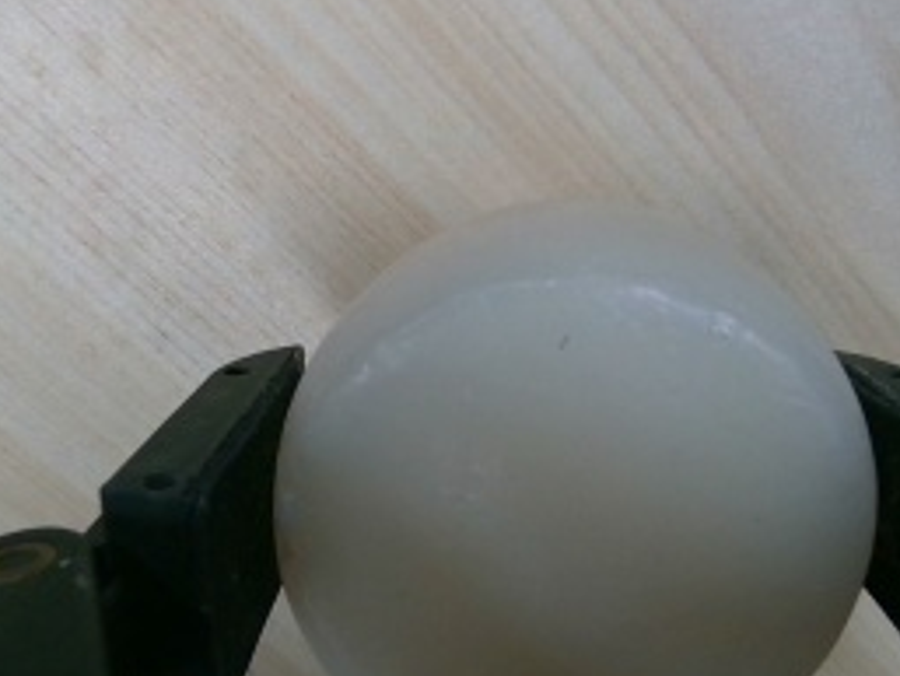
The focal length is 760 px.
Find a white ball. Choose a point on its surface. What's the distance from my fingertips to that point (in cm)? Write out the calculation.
Where the fingertips would meet: pixel (552, 394), depth ≈ 11.2 cm
White ball: pixel (579, 471), depth ≈ 7.3 cm
Forward = object depth - fingertip depth = 7.3 - 11.2 = -3.9 cm
Right of the fingertips ≈ -0.1 cm
Down from the fingertips ≈ 0.5 cm
Total distance = √(forward² + right² + down²) = √((-3.9)² + (-0.1)² + 0.5²) = 3.9 cm
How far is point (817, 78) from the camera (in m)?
0.121
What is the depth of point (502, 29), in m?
0.119
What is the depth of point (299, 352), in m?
0.099
